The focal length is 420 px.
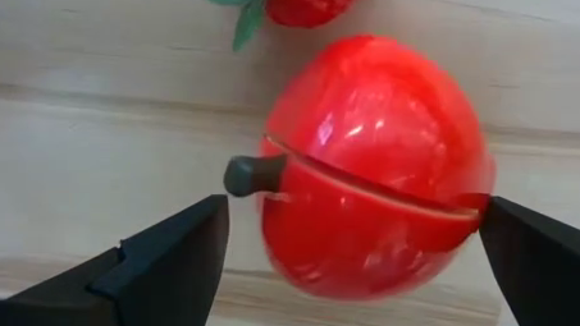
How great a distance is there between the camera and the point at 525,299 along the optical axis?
85mm

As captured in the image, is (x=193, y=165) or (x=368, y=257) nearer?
(x=368, y=257)

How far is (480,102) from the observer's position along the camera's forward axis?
0.122 meters

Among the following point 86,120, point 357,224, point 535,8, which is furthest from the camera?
point 86,120

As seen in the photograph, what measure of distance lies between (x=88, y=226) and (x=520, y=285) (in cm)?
13.1

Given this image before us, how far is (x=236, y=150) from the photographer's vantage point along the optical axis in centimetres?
13.2

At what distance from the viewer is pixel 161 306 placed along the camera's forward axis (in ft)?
0.242

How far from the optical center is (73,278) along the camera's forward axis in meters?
0.067

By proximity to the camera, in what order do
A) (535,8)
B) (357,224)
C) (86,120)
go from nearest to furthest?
(357,224) < (535,8) < (86,120)

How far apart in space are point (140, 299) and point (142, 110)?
0.077m

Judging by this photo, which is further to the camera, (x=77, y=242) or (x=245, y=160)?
(x=77, y=242)

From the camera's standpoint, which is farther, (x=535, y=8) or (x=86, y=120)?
(x=86, y=120)

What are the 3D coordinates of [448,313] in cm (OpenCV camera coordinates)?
(5.8, 5.5, 14.9)

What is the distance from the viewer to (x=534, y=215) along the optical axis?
0.089 metres

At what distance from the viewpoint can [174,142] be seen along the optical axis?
0.133m

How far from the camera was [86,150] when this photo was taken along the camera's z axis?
13.6 cm

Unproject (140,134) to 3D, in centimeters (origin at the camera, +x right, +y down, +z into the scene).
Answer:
(-4.7, -0.9, 13.3)

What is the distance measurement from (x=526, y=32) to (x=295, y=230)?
0.295ft

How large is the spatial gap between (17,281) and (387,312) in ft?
0.437

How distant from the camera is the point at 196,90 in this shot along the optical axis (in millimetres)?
127

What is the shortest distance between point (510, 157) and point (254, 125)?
0.082 m

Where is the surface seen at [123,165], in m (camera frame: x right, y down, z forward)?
(-0.053, 0.001, 0.137)
